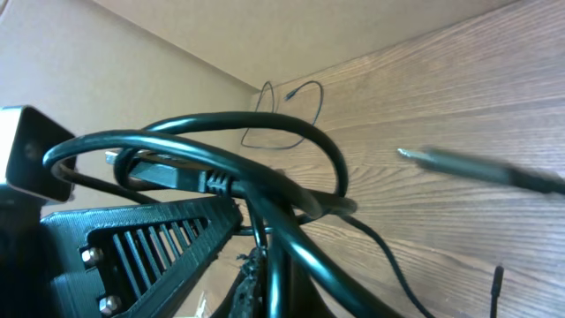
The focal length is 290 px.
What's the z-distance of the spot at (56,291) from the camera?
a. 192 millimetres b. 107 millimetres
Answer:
b.
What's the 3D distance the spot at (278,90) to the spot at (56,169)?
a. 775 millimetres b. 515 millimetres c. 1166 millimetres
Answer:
a.
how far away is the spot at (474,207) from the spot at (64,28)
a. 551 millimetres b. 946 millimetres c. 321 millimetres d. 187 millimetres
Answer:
b.
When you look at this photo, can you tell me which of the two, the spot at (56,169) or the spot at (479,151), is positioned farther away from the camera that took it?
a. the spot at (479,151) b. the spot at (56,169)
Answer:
a.
